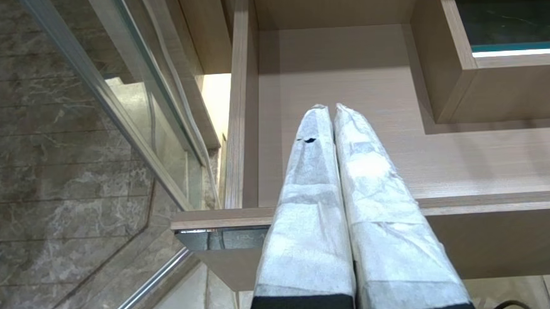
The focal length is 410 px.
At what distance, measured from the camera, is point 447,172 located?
20.12 inches

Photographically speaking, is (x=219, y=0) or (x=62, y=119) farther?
(x=62, y=119)

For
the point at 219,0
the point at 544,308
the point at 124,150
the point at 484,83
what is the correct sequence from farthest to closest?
the point at 124,150
the point at 544,308
the point at 219,0
the point at 484,83

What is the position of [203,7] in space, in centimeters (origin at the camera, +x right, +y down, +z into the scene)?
(-9.7, -20.3, 56.5)

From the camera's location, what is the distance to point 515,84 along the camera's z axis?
1.561 feet

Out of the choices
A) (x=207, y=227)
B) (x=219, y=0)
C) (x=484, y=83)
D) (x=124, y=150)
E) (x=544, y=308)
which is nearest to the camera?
(x=207, y=227)

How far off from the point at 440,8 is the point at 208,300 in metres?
0.567

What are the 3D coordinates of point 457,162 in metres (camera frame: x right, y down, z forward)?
(0.235, 0.010, 0.516)

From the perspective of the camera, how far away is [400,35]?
61.9 cm

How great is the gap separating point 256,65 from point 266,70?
41 millimetres

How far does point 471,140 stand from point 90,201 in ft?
2.145

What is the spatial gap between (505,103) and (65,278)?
72.8cm

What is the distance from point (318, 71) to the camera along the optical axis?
0.600 m

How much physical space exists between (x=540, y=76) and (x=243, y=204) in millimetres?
373

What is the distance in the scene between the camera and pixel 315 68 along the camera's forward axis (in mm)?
603

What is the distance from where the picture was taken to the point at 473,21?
674 mm

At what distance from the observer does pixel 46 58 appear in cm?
95.7

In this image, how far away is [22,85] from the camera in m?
0.924

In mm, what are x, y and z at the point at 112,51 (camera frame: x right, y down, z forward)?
(-169, -108, 434)

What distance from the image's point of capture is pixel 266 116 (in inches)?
22.52

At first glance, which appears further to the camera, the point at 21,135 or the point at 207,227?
the point at 21,135

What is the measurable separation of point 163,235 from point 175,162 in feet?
0.593

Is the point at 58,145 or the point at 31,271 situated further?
the point at 58,145
